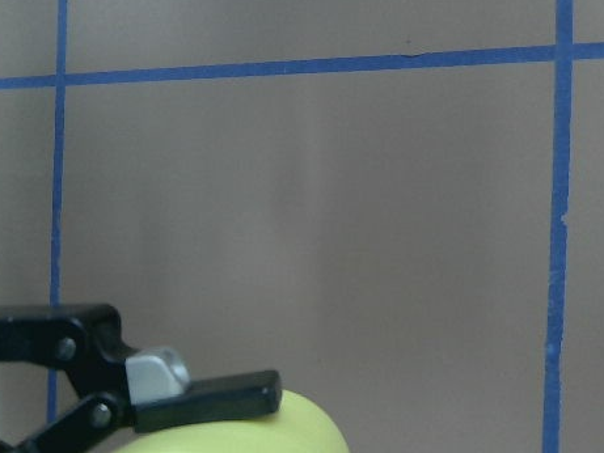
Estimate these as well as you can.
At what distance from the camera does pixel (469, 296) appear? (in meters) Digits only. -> 0.386
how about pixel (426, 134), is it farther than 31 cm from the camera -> yes
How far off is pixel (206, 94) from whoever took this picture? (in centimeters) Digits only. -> 45.1
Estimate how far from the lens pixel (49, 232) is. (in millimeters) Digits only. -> 509
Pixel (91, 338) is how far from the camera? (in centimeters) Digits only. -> 17.3
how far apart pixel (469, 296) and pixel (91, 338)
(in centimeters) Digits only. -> 27.0
